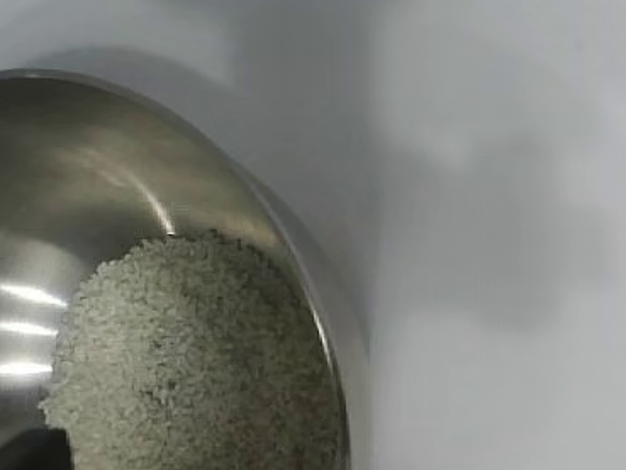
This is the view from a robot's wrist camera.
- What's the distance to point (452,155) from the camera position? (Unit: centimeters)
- I'd estimate 27.7 centimeters.
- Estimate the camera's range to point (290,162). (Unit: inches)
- Somewhere near 11.6 inches.
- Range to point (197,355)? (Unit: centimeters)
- Its depth is about 28.2 centimeters.
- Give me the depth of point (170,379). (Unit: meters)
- Estimated at 0.285 meters.
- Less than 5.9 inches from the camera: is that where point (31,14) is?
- No.
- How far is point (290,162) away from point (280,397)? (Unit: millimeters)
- ~80 millimeters
